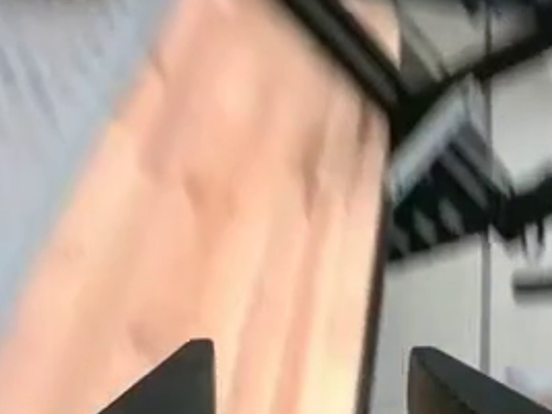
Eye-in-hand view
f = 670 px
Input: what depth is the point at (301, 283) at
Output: 56.5cm
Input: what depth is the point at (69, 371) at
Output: 38.2cm
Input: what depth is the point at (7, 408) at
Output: 34.8cm
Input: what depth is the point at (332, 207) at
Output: 63.8cm
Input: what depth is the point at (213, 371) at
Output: 9.7cm
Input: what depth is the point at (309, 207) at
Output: 61.3cm
